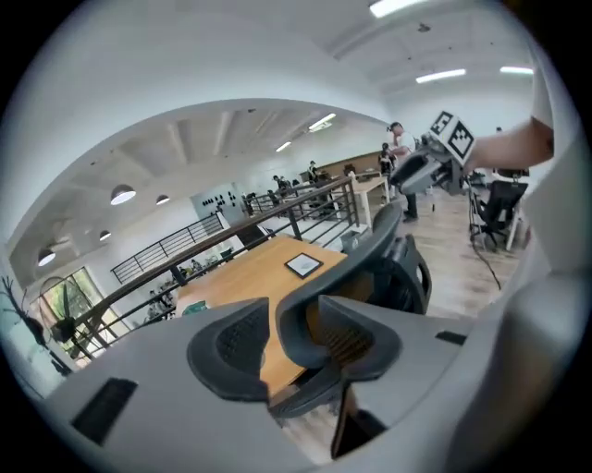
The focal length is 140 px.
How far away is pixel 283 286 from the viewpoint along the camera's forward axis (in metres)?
0.68

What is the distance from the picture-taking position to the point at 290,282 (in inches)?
27.65

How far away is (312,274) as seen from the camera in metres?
0.71

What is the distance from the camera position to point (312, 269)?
734mm

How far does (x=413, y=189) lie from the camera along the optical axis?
21.9 cm

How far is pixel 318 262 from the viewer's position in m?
0.77

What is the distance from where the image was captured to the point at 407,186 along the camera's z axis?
222 mm

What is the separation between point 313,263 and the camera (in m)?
0.78
